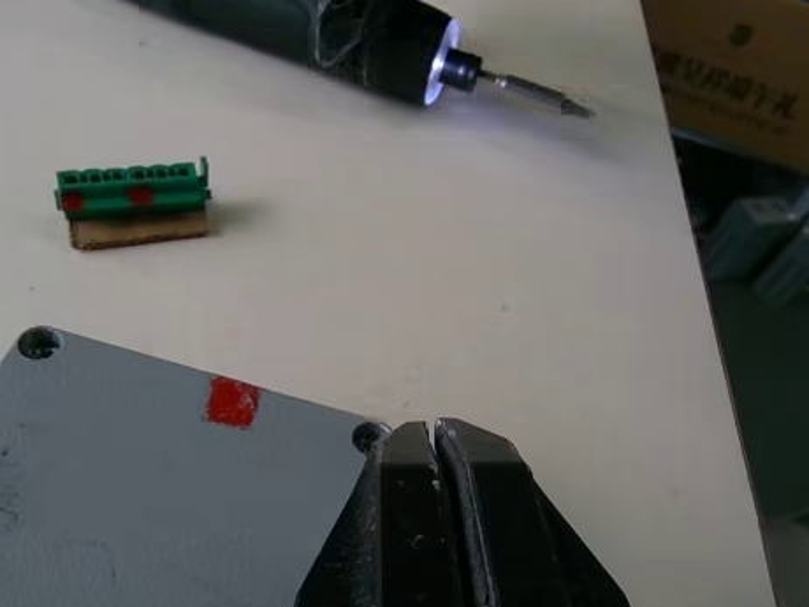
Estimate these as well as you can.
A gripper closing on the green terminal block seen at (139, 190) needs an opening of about 0.6 in.
